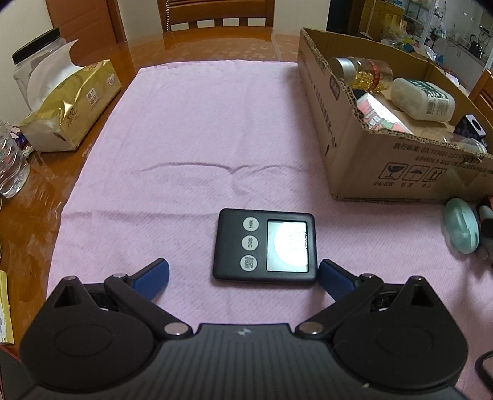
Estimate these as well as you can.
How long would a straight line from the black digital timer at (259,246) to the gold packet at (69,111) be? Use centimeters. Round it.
25
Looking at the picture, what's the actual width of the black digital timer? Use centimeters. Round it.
7
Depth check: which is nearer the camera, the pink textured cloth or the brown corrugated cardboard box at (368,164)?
brown corrugated cardboard box
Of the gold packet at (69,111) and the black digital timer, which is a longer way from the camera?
gold packet
